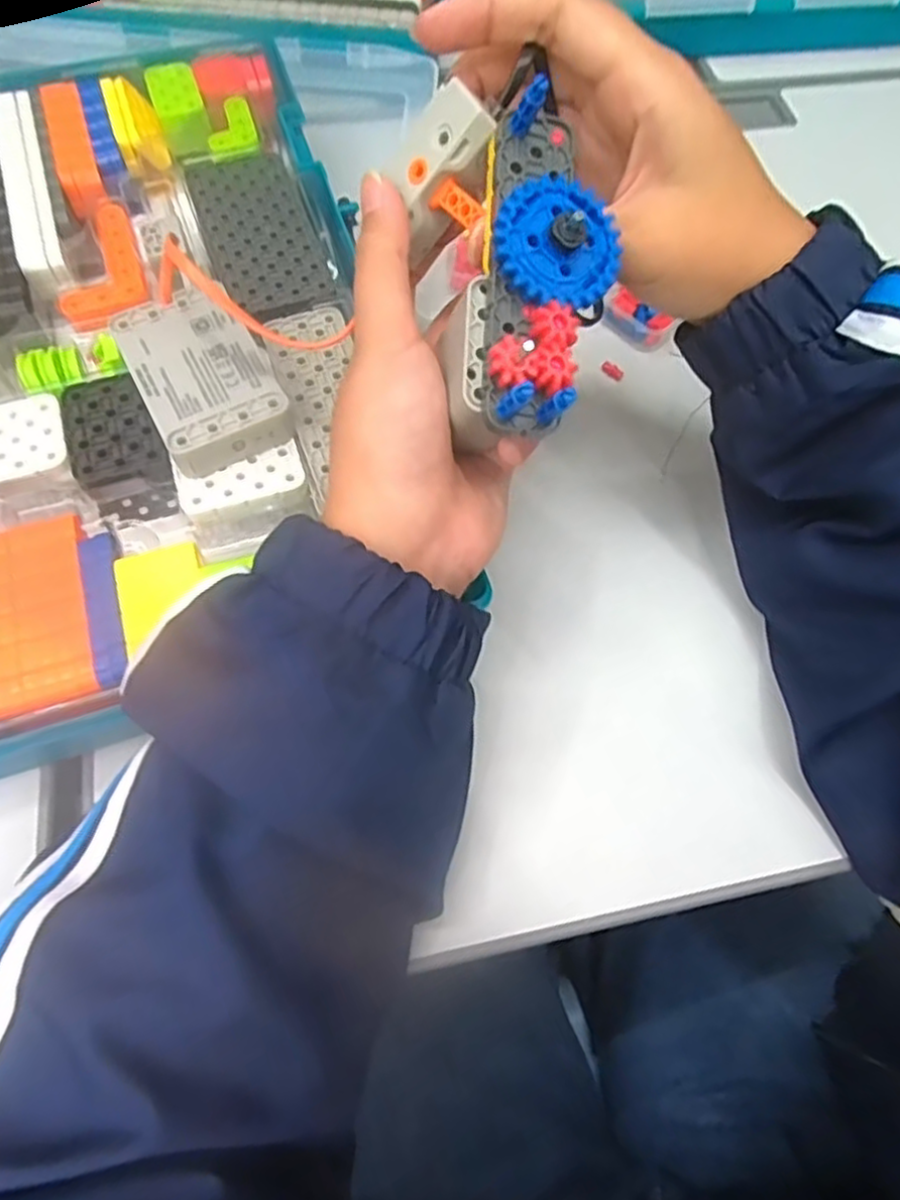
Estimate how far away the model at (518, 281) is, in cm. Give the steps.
Endpoints: (451, 77), (544, 433)
True size ~ 11.8 cm
Apparent size = sqrt((544 - 451)**2 + (433 - 77)**2) = 368 px
Focal length ~ 700 px
Depth = focal length * true size / apparent size = 700 * 11.8 / 368 = 22.4 cm
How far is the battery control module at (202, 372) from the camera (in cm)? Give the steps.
Endpoints: (177, 294), (249, 459)
True size ~ 7.4 cm
Apparent size = sqrt((249 - 177)**2 + (459 - 294)**2) = 180 px
Depth = focal length * true size / apparent size = 700 * 7.4 / 180 = 28.8 cm
